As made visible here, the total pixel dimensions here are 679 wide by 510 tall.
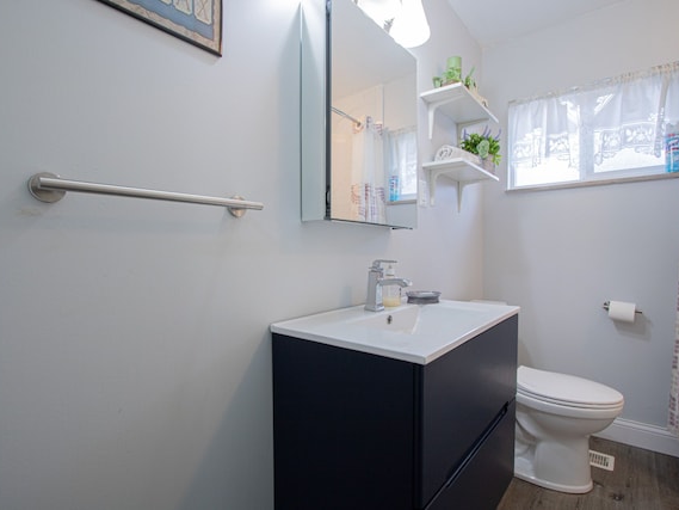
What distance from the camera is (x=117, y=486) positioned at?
0.75 metres

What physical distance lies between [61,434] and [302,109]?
1005 millimetres

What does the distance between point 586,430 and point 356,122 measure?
1.63 m

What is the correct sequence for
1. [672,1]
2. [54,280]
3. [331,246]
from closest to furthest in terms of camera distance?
[54,280] < [331,246] < [672,1]

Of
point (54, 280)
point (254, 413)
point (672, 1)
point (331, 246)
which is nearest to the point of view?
point (54, 280)

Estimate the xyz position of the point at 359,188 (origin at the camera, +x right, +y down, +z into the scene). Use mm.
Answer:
(75, -244, 1300)

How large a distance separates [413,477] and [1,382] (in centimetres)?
78

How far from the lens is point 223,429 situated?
37.0 inches

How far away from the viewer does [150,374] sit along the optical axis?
2.62ft

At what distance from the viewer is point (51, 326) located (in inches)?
26.3

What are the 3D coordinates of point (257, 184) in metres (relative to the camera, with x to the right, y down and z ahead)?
(-0.23, -0.20, 1.02)

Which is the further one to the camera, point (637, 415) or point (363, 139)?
point (637, 415)

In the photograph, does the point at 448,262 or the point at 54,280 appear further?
the point at 448,262

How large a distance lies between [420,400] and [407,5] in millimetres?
1500

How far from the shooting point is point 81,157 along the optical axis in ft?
2.30

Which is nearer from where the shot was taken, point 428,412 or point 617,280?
point 428,412

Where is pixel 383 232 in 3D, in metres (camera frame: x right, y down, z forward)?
(0.19, -0.10, 1.52)

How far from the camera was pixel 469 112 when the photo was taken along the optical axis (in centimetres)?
203

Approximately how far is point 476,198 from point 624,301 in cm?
104

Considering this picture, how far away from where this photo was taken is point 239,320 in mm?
966

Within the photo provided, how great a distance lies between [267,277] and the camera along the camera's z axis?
1038 mm

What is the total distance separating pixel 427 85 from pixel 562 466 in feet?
6.43

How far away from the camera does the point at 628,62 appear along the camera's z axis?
2.01 metres
